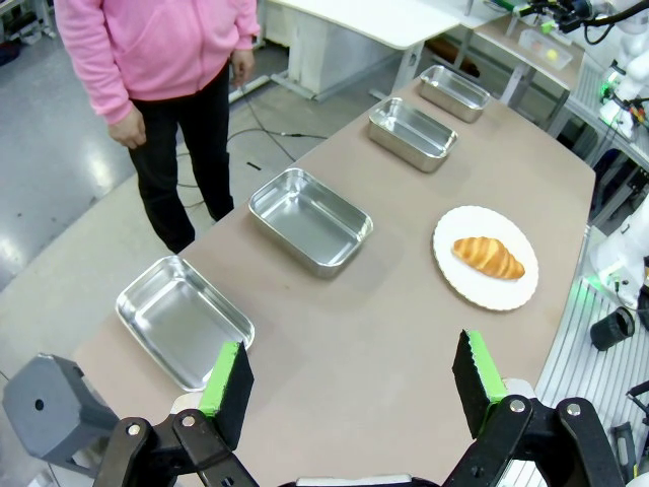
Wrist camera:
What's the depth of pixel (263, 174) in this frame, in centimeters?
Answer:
approx. 186.8 cm
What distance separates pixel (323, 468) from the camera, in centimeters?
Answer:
approx. 43.0 cm
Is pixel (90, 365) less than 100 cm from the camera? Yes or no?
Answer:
yes
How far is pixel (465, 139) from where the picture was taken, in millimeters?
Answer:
approx. 837 mm
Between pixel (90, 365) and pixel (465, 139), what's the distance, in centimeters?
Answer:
approx. 91.1 cm
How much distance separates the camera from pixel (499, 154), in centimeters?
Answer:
approx. 82.7 cm
